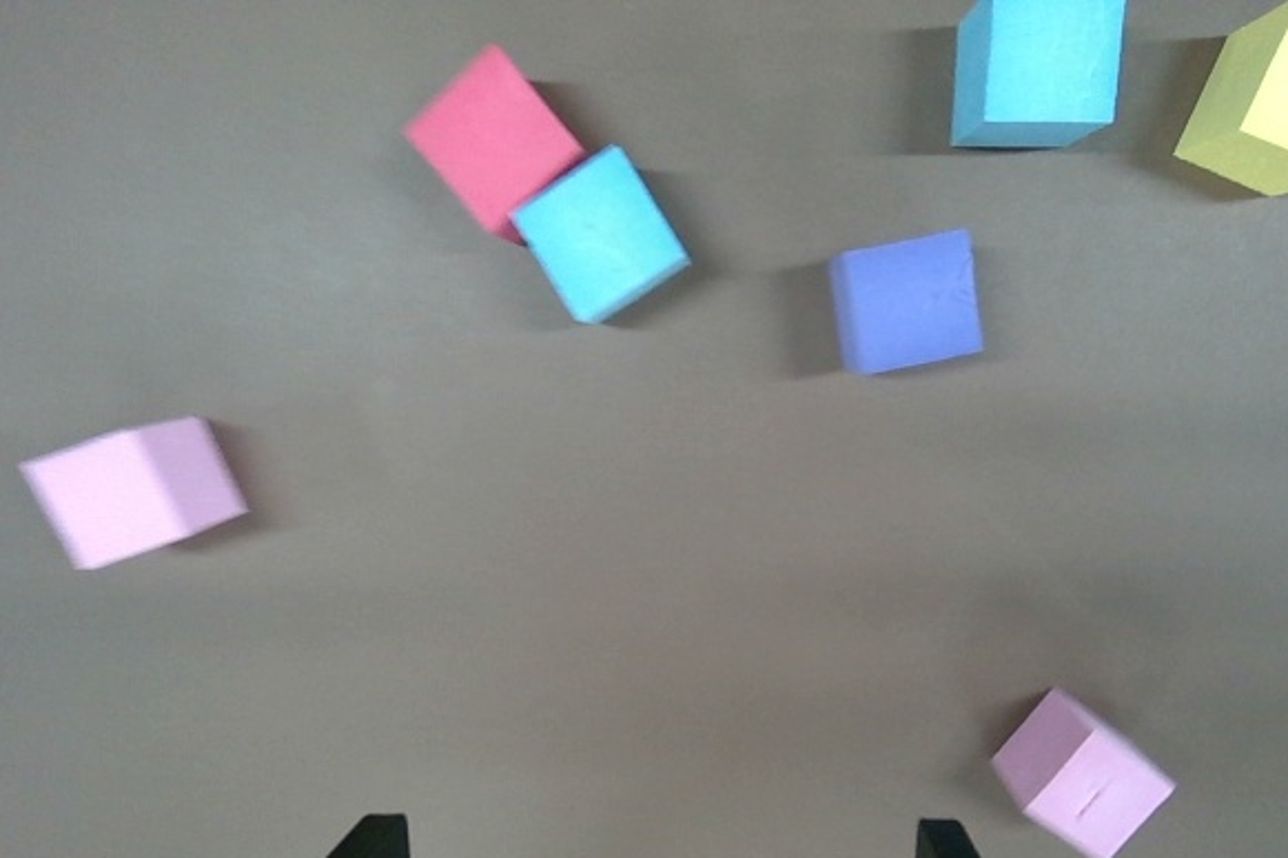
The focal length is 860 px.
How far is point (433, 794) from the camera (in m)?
0.55
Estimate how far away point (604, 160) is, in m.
0.40
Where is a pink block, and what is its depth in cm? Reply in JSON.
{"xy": [1080, 781], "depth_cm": 48.0}
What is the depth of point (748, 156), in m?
0.46
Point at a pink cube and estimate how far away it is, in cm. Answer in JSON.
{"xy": [125, 493], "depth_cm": 43.7}
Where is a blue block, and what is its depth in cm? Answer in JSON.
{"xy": [1036, 60], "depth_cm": 39.4}
